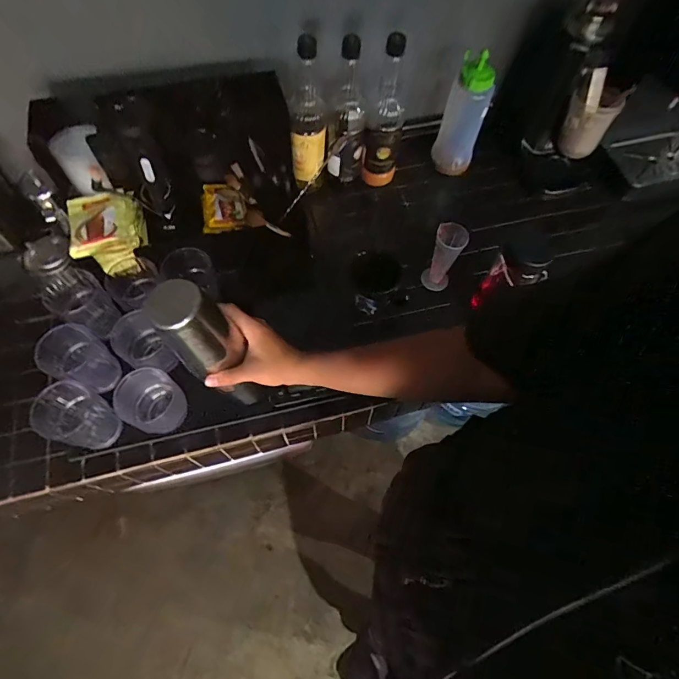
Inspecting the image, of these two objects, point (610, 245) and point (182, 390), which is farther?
point (610, 245)

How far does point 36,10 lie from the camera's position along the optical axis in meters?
0.692

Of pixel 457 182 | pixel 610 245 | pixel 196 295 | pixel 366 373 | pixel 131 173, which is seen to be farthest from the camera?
pixel 457 182

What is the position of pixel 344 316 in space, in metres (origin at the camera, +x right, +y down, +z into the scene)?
(0.010, -0.048, 0.843)

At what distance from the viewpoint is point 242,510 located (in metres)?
1.460

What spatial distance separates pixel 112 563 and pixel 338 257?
4.226ft

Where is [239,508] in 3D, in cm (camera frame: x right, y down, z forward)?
(-35.6, 60.1, 146.1)

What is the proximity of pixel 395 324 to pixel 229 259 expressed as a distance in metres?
0.344

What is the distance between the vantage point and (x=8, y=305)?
0.772 m

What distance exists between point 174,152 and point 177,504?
45.72 inches

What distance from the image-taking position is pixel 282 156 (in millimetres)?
749

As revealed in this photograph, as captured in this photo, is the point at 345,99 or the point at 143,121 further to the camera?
the point at 345,99

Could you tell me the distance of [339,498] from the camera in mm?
1432

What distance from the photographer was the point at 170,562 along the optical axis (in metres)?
1.324

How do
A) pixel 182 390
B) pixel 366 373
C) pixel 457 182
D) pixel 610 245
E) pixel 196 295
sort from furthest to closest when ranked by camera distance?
pixel 457 182
pixel 610 245
pixel 182 390
pixel 366 373
pixel 196 295

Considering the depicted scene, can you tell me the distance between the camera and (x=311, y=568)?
4.424 ft

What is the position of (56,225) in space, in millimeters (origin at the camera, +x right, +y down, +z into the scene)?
(-538, -216, 783)

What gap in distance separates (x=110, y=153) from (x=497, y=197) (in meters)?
0.801

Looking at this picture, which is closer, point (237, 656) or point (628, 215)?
point (628, 215)

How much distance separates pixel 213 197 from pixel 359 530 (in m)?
1.159

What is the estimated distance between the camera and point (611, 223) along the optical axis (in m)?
0.867

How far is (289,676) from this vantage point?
122.8cm

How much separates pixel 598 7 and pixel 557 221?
0.368 meters
